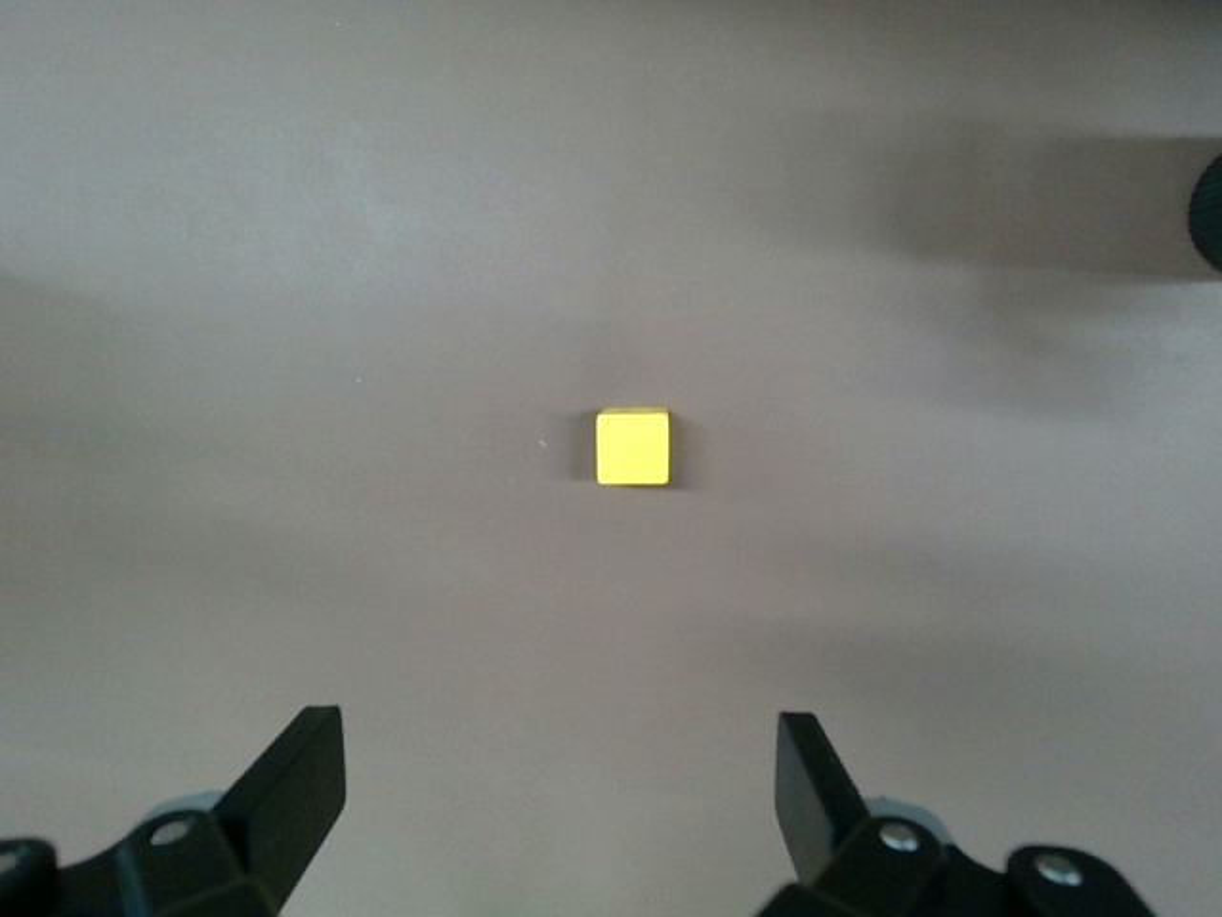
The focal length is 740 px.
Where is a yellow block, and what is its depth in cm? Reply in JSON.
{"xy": [634, 434], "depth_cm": 51.2}
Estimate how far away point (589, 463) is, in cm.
56.6
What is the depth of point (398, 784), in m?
0.62
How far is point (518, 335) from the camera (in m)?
0.55
